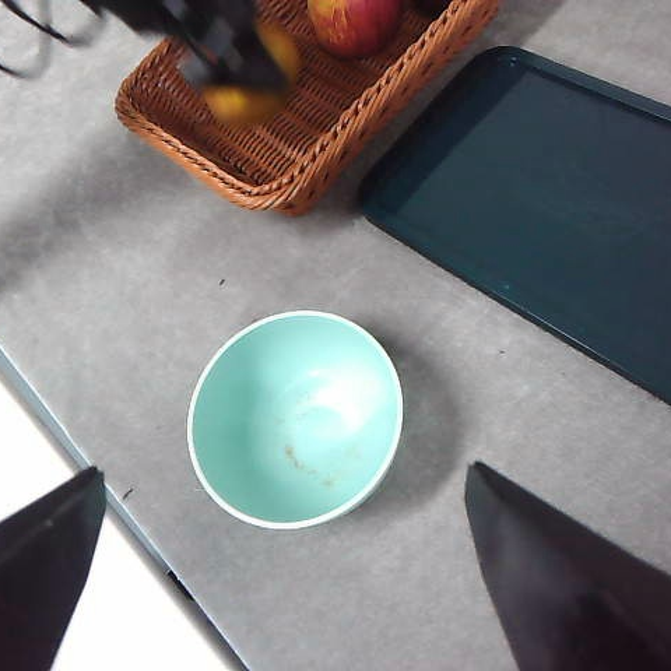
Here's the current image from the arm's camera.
Prompt: How far should the hand move laterally to line up with the flat black tray located at (568, 210) (cm)? No need to be exact.
Response: For the flat black tray located at (568, 210): 17cm right.

Prompt: camera view, up or down, to get the fingers pointed at the basket located at (302, 126)
Response: Up.

Prompt: Compute the distance between the fingertips and the bowl located at (295, 421). Report lengths in cm. No need to be exact.
Response: 27cm, roughly.

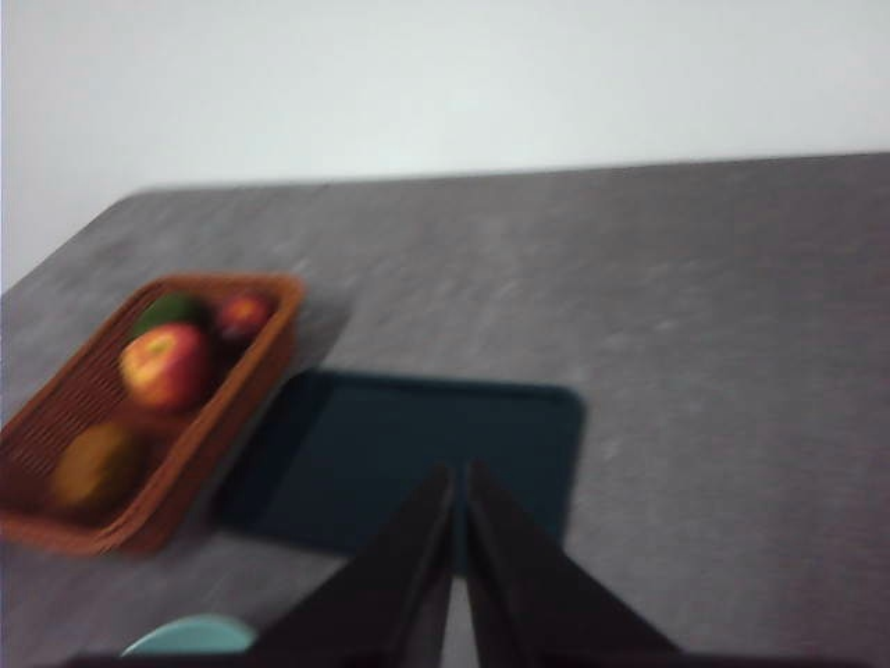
Prompt: How far should the hand move laterally to line up with the tray located at (417, 452) (cm)? No need to be exact.
Response: For the tray located at (417, 452): 3cm left.

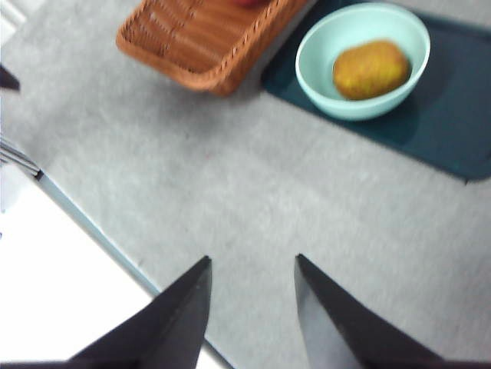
Prompt: How far should the hand move laterally to line up with the bowl located at (322, 46) (cm)? No need to be exact.
Response: For the bowl located at (322, 46): 8cm right.

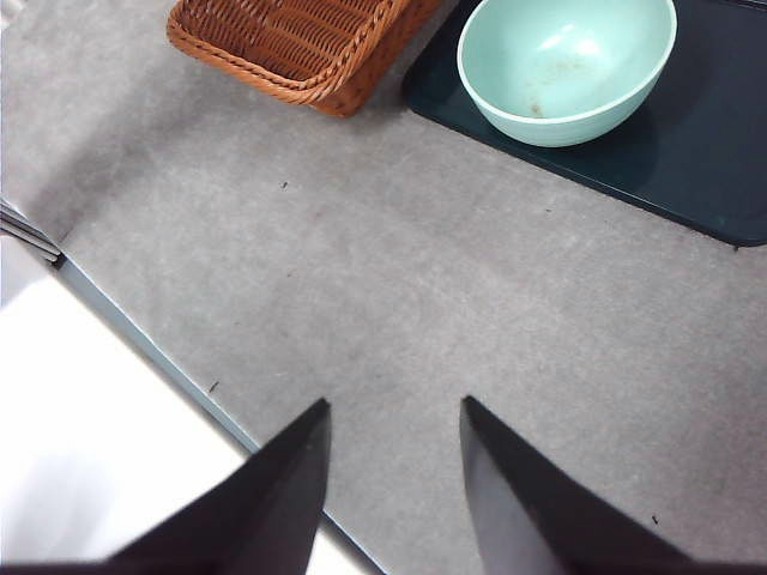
Prompt: How far should the hand move laterally to line up with the basket located at (300, 42) (cm)? No need to be exact.
Response: For the basket located at (300, 42): 8cm left.

